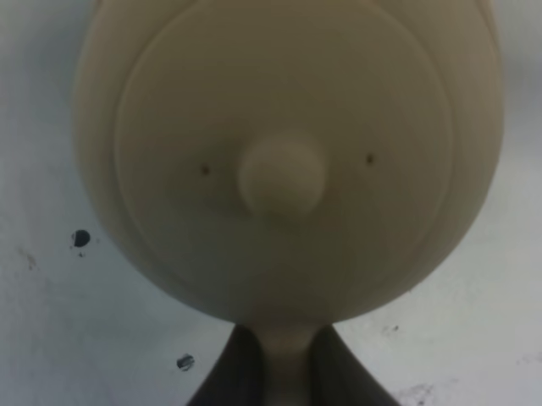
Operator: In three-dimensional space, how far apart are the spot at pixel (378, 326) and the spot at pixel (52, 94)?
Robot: Roughly 12.5cm
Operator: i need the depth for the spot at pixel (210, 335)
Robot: Roughly 17.0cm
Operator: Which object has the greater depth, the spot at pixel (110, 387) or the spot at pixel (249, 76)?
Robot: The spot at pixel (110, 387)
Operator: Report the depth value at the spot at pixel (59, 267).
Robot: Roughly 16.8cm
